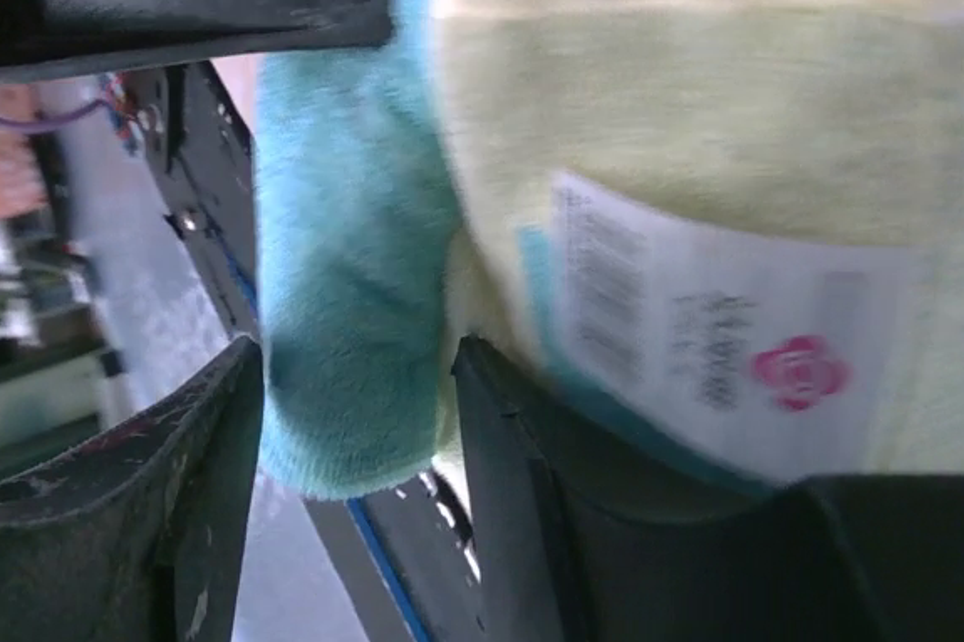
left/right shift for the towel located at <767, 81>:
0.048 m to the right
